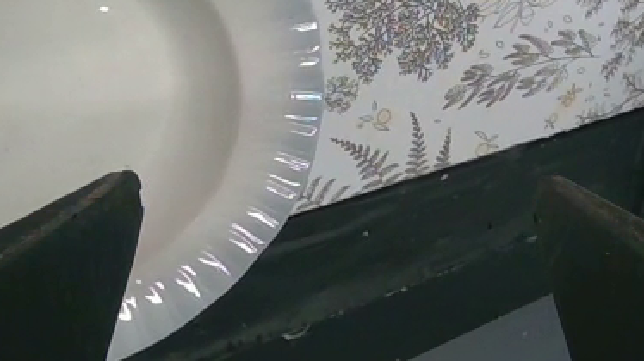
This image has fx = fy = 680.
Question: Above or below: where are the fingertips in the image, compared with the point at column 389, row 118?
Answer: below

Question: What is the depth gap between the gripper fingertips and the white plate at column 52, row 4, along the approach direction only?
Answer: 0.082 metres

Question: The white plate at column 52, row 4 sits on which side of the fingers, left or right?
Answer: left

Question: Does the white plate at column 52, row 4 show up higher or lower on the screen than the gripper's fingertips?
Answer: higher

